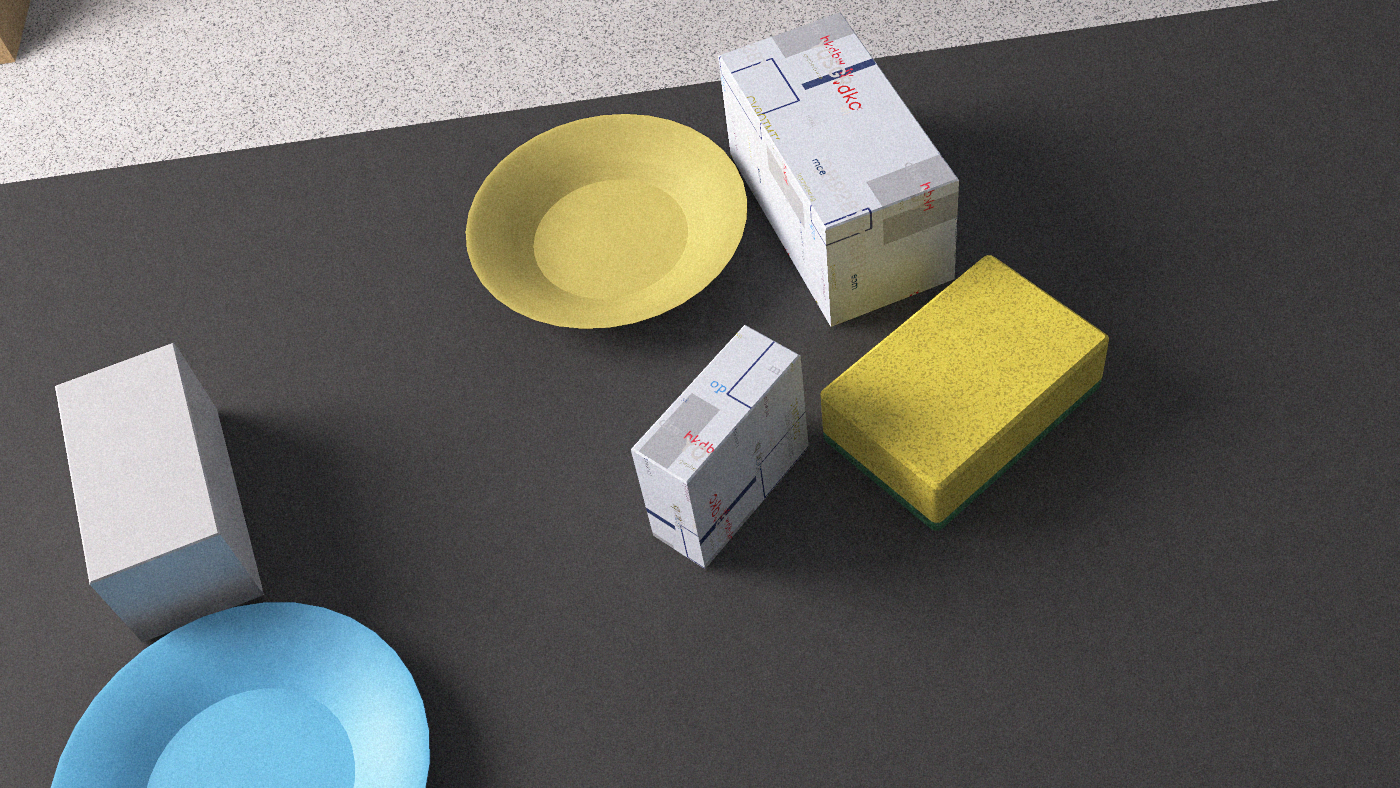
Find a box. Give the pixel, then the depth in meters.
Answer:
(155, 494), 0.673 meters

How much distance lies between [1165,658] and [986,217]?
254 mm

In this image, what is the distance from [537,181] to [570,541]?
0.715 ft

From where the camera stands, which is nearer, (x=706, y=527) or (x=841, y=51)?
(x=706, y=527)

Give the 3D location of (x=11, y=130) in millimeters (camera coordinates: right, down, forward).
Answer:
(-915, -350, 2038)

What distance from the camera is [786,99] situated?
0.749 meters

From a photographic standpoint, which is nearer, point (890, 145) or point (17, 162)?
point (890, 145)

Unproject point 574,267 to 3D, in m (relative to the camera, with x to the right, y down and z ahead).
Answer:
(-0.065, -0.065, 0.794)

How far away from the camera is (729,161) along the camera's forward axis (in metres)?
0.802

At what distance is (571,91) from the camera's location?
1.967 meters

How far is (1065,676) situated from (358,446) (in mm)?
349

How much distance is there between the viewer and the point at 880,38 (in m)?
1.963

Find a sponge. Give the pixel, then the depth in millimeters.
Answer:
[963, 390], 683 millimeters

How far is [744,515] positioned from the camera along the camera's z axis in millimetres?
695

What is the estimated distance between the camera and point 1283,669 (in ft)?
2.074

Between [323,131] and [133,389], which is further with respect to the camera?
[323,131]

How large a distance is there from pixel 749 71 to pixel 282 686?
367 mm

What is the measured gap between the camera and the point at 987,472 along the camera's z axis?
2.242 ft

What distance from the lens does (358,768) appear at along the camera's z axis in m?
0.645
